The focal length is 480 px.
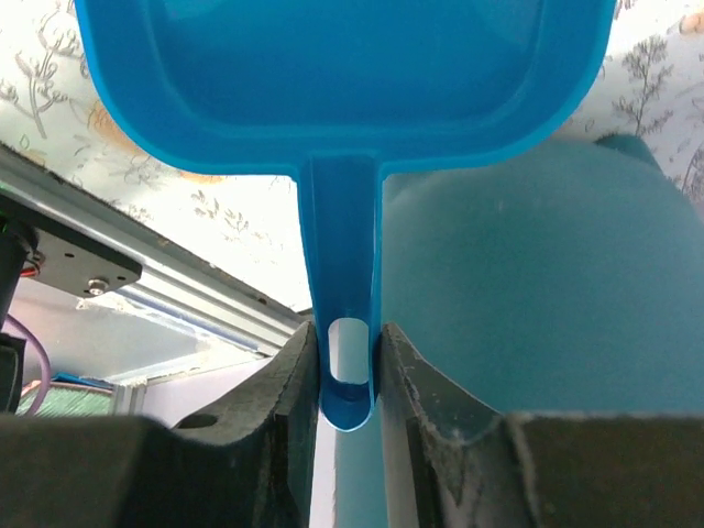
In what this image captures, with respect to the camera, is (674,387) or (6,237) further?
(6,237)

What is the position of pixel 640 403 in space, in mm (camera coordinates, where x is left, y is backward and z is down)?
(-99, -162, 48)

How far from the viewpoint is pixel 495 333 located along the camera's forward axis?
0.183 meters

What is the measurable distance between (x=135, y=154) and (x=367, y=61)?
0.178 m

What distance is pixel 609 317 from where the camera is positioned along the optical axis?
0.179 metres

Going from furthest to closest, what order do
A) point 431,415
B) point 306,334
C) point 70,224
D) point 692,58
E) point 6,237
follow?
1. point 70,224
2. point 6,237
3. point 692,58
4. point 306,334
5. point 431,415

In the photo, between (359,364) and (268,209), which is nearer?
(359,364)

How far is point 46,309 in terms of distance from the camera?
413 mm

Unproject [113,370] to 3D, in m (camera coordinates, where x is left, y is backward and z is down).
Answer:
(0.286, -0.567, 0.128)

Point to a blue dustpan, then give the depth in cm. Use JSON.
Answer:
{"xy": [343, 77], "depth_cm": 12.2}

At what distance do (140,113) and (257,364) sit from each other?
0.469 m

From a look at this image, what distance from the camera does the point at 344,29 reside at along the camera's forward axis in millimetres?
119

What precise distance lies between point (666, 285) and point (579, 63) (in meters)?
0.126

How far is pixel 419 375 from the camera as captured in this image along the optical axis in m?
0.097

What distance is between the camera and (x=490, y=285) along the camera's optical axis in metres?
0.194

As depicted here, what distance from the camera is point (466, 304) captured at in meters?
0.194

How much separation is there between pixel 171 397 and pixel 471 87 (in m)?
0.587

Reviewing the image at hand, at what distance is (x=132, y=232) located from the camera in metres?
0.323
